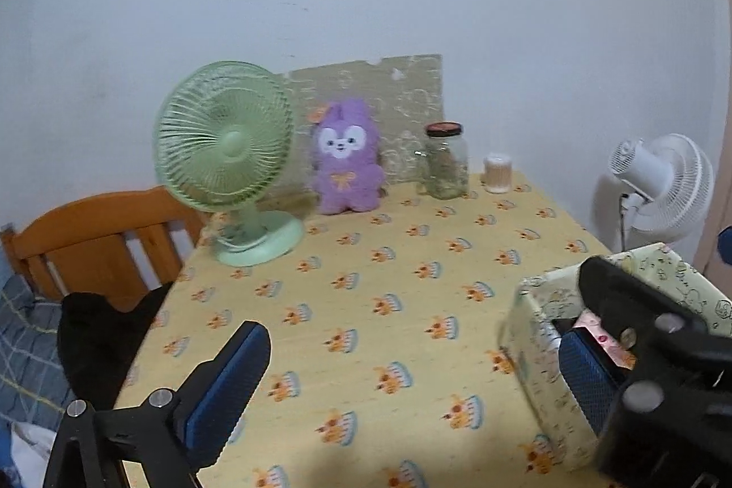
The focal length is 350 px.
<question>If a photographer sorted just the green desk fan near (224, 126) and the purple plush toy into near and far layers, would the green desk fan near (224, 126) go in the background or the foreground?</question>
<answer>the foreground</answer>
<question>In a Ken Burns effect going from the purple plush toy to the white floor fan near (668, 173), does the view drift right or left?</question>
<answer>right</answer>
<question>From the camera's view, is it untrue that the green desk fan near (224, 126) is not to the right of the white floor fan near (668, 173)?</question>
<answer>no</answer>
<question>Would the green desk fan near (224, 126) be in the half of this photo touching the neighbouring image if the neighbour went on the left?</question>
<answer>yes</answer>
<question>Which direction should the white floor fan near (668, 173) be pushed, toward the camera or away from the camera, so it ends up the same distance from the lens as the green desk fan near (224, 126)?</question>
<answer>toward the camera</answer>
